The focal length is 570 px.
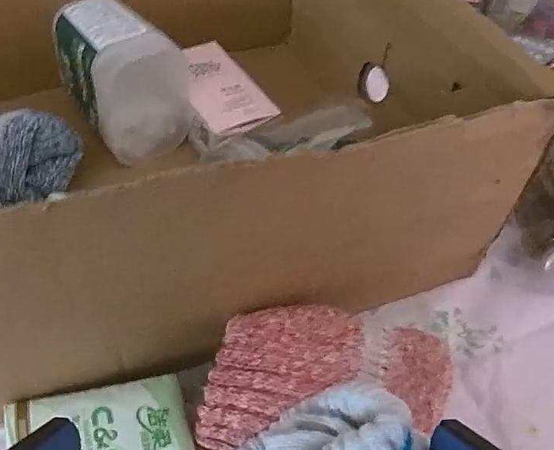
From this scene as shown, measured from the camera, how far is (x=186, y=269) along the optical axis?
0.160m

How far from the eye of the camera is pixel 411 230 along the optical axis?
0.198m

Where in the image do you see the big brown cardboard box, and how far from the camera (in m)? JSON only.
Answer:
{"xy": [123, 265], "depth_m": 0.147}

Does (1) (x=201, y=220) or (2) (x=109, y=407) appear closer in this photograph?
(1) (x=201, y=220)

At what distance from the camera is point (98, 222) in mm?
131

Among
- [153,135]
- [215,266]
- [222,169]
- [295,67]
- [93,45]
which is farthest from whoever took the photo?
[295,67]

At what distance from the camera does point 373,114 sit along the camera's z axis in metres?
0.313

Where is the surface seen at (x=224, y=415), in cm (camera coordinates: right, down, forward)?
(-1.6, 5.9, 17.2)

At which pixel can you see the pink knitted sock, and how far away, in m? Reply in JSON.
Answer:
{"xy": [283, 373], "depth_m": 0.176}

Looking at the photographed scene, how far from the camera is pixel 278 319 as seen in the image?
0.608 ft

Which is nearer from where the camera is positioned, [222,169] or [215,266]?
[222,169]

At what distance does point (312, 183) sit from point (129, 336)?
7.6 cm

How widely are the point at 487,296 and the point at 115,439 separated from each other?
0.178 metres

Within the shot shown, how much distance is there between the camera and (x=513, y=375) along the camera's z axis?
227 mm

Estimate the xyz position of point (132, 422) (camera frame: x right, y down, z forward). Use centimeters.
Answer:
(-4.8, 6.4, 17.6)

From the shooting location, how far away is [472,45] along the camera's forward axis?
226mm

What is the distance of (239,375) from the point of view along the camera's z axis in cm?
17.4

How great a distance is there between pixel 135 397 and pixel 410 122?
189 mm

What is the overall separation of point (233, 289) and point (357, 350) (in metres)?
0.046
